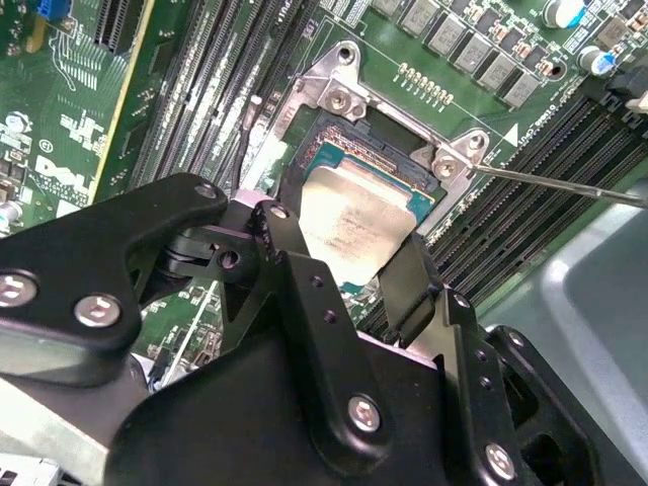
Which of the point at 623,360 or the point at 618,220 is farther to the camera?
the point at 618,220

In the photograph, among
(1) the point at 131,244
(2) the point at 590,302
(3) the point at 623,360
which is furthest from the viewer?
(2) the point at 590,302

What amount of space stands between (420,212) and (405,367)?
7.2 centimetres

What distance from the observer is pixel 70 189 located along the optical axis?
0.166 meters

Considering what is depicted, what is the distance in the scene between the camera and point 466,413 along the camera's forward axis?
0.242 feet

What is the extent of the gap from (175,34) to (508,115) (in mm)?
115

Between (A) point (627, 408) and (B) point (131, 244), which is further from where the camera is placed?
(A) point (627, 408)

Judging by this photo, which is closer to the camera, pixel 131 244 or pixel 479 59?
pixel 131 244

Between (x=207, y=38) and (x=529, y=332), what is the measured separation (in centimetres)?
16.7

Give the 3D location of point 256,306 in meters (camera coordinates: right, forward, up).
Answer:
(-0.016, 0.095, -0.015)

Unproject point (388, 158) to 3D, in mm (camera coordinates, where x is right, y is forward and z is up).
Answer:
(24, 148, 31)

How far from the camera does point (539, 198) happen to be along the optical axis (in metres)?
0.158

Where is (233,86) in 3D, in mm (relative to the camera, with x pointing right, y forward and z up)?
(-31, 138, 54)

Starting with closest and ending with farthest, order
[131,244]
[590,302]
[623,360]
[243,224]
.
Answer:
[131,244] < [243,224] < [623,360] < [590,302]

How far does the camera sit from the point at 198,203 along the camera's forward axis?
9.9cm

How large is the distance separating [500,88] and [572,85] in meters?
0.026

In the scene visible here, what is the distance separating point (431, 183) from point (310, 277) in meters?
0.085

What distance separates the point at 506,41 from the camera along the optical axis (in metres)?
0.127

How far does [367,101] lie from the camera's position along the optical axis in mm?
136

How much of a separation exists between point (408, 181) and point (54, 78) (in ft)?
0.438

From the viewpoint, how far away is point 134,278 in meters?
0.083

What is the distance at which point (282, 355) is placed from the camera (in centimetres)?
7.4

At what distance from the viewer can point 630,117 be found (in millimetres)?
126
